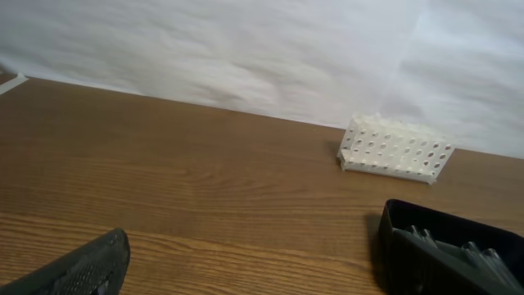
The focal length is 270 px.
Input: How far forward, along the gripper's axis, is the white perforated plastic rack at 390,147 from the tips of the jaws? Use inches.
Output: Roughly 14.1 inches
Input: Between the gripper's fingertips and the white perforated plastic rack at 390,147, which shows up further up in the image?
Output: The white perforated plastic rack at 390,147
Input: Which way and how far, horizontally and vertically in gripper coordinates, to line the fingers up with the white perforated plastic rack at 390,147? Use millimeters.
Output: Right 212 millimeters, down 133 millimeters
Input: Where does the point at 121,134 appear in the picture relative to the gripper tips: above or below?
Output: Above
